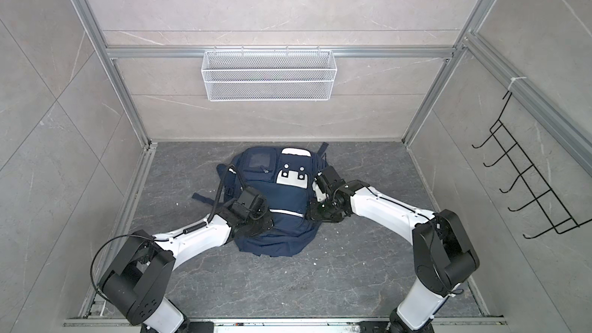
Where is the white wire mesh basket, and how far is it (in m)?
(298, 78), 0.897 m
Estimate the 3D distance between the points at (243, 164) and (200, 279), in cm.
42.5
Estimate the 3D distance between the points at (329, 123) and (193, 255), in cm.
85.6
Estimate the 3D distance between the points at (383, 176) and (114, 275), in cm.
99.3
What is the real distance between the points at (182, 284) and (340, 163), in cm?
75.0
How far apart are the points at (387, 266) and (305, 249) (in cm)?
26.5
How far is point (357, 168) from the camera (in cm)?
113.3
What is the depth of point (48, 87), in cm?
71.0
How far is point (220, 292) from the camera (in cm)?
82.8
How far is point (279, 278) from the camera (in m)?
0.858
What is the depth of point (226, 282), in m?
0.848
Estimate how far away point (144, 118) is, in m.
1.177
